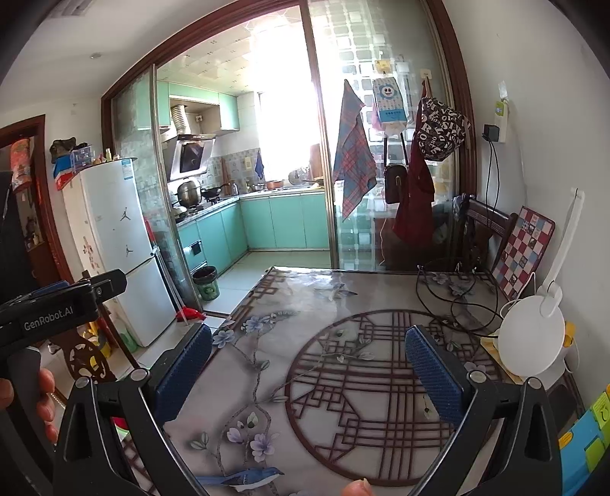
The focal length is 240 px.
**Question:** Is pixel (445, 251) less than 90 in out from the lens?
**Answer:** Yes.

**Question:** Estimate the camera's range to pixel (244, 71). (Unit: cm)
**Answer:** 203.9 cm.

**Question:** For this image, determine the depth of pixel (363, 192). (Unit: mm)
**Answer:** 1111 mm.

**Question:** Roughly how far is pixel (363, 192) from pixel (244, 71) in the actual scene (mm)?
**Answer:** 2301 mm.

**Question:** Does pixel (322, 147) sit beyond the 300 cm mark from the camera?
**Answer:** No.

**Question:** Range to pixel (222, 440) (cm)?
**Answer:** 28.6 cm.

